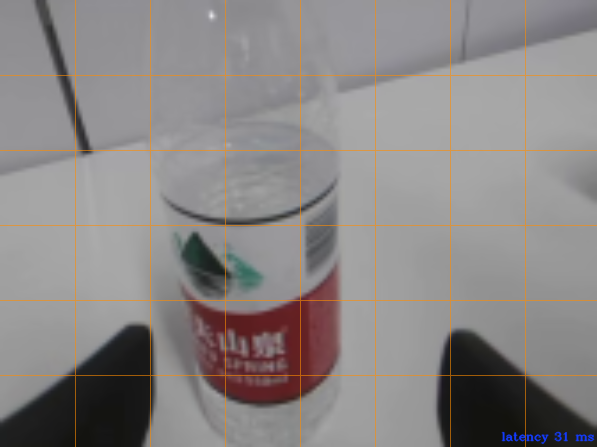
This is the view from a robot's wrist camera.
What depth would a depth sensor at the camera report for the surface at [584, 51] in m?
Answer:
0.560 meters.
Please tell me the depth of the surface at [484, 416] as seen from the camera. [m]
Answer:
0.093 meters.
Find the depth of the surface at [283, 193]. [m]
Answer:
0.158 meters.
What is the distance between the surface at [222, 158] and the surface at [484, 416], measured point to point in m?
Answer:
0.095 meters.
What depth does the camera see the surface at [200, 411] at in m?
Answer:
0.244 meters.
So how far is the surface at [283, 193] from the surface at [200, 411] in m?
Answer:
0.131 meters.
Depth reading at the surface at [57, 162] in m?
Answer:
0.434 meters.
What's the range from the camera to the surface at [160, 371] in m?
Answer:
0.262 meters.
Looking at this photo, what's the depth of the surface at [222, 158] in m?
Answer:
0.155 meters.
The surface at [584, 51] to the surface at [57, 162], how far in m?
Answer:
0.512 meters.
